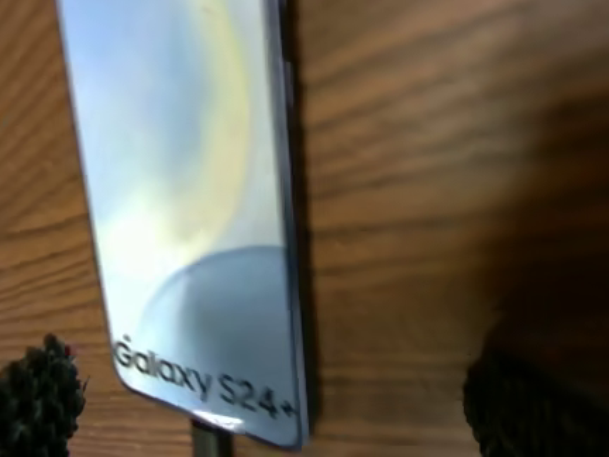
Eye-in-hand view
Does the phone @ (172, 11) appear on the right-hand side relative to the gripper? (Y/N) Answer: N
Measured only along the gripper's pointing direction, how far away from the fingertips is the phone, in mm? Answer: 47
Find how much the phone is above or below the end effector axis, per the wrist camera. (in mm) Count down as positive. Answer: -67
